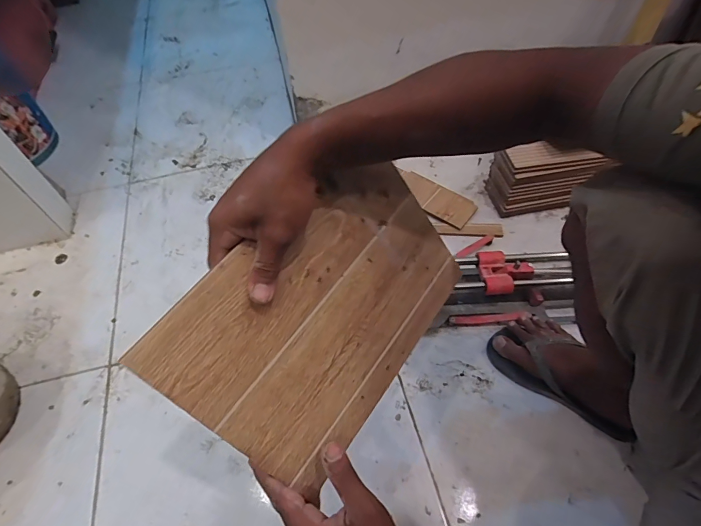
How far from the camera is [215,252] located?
333 mm

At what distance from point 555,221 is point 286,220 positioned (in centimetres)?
74.7

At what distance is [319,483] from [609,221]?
1.174 feet

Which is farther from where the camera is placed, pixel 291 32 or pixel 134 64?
pixel 134 64

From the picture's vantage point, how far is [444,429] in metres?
0.622

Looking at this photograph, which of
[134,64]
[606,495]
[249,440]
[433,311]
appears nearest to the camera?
[249,440]

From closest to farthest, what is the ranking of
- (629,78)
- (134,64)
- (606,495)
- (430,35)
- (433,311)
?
(629,78)
(433,311)
(606,495)
(430,35)
(134,64)

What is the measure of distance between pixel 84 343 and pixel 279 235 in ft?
2.080

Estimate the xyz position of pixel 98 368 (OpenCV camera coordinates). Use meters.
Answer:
(-0.460, 0.191, 0.706)

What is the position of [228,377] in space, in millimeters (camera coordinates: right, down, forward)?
(-105, 98, 334)

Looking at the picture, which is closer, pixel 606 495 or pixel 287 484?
pixel 287 484

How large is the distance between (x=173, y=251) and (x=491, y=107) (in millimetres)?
732

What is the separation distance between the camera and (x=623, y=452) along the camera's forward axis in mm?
582

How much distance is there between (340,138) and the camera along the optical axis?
31.0cm

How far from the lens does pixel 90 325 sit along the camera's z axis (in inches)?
29.81

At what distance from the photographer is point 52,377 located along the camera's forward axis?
2.281 ft

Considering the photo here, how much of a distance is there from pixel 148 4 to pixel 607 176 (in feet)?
6.244

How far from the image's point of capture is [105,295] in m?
0.800

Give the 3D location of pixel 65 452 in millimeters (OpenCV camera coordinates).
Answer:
(-456, 303, 620)

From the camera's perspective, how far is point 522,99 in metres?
0.310

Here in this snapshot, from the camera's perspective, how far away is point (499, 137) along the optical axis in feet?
1.139

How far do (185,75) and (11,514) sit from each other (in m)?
1.206

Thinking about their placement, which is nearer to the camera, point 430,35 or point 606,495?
point 606,495
